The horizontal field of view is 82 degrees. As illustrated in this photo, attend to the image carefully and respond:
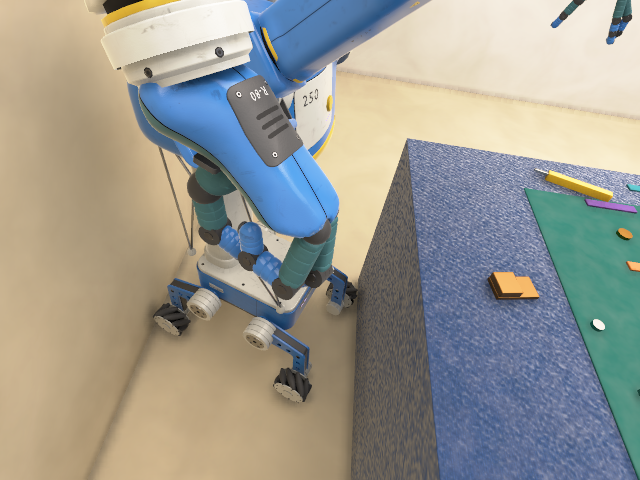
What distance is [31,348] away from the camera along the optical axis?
74.4 cm

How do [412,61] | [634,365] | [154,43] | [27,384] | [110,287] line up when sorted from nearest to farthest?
[154,43]
[634,365]
[27,384]
[110,287]
[412,61]

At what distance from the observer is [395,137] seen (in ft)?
7.680

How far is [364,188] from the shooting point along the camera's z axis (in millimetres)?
1991

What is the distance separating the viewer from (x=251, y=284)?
1127mm

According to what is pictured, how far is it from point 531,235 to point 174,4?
902 millimetres

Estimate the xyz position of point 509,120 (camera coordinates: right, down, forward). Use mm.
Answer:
(1357, -856, 2651)

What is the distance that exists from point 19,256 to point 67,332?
256 mm

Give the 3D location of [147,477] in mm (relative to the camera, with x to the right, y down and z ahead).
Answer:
(-497, 684, 1066)

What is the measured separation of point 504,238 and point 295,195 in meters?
0.784

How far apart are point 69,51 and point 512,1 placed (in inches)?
105.04

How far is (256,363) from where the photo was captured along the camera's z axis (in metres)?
1.315

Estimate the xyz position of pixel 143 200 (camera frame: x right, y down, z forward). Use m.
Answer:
(-0.538, -0.120, 1.129)

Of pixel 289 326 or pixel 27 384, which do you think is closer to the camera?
pixel 27 384

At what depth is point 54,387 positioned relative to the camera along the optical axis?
0.836 meters

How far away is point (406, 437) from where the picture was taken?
0.679 metres

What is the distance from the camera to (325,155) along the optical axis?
84.15 inches

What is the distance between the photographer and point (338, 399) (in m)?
1.268

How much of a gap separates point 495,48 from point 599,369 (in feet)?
8.594

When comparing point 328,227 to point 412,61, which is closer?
point 328,227

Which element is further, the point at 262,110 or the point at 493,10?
the point at 493,10

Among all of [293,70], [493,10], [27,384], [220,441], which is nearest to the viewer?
[293,70]

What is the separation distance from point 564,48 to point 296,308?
108.32 inches
